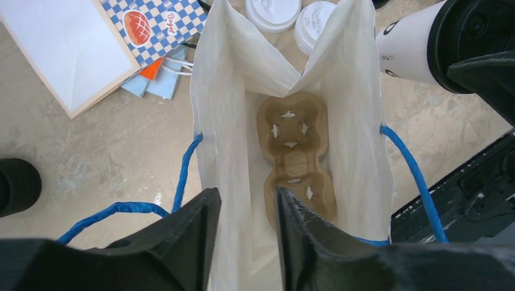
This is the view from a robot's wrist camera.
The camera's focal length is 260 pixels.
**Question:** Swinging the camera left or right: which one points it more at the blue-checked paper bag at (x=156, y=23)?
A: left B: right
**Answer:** A

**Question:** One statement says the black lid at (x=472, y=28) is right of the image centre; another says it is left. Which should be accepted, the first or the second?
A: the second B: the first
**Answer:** B

